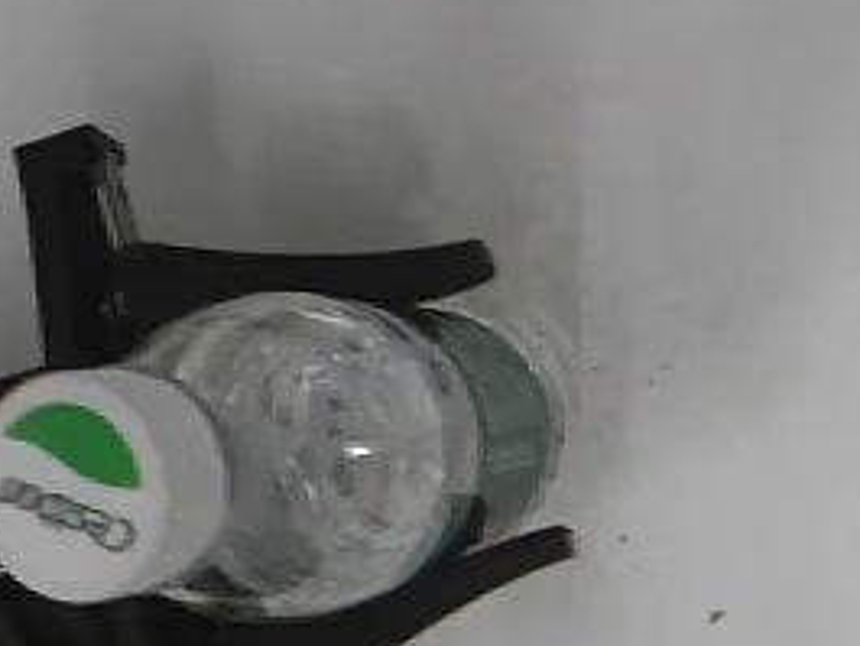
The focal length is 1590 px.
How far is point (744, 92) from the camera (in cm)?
35.0
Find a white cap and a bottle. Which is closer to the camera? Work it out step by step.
White cap: at (98, 462), depth: about 20.8 cm
Bottle: at (293, 446), depth: about 25.5 cm
Depths: 20.8 < 25.5
Closer to the camera: white cap
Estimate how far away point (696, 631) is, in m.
0.368
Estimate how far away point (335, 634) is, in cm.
30.3
